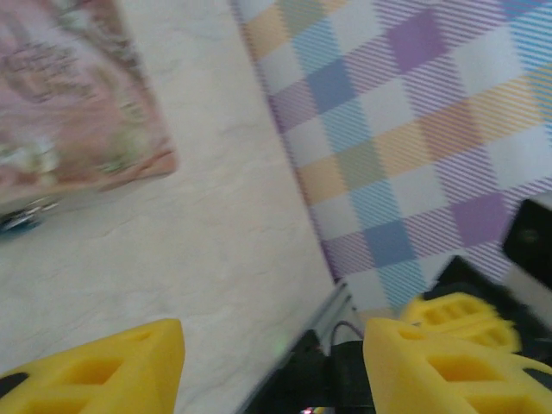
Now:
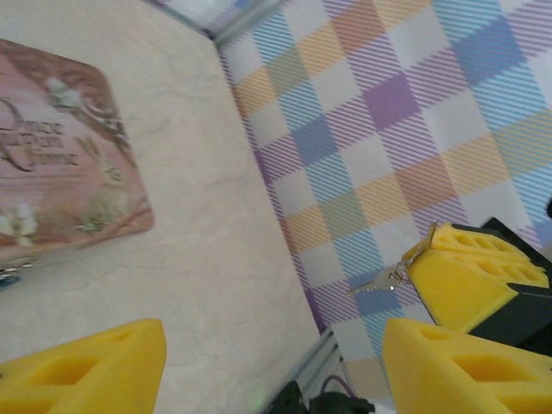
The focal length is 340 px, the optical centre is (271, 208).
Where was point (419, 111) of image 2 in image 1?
[447, 51]
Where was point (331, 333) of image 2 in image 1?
[345, 284]
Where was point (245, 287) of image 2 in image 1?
[263, 238]
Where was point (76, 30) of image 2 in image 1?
out of view
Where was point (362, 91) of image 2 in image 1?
[385, 30]
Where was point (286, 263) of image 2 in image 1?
[302, 214]
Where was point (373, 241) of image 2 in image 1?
[391, 191]
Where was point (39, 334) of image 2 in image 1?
[64, 281]
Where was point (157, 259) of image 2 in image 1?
[176, 207]
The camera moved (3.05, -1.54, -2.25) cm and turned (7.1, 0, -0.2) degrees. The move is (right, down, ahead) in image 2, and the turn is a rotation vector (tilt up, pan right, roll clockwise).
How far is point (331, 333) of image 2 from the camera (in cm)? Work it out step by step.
Match in image 1: (345, 284)
Lens distortion: small
Without the rotation = (345, 284) rotated by (-7.1, 0, 0.2) degrees = (347, 330)
Disparity in x = 347 − 331 = 16 px
Pixels from centre = 347 − 271 = 76 px
Depth = (focal length × move right − pixels from centre × move ahead) ÷ disparity = (340 × 3.05 − 76 × (-2.25)) ÷ 16 = (1037 − (-171)) ÷ 16 = 1208 ÷ 16 = 75.5 cm
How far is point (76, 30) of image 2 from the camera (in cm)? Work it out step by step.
Match in image 1: out of view, so can't triangulate
Estimated depth ≈ 45.1 cm
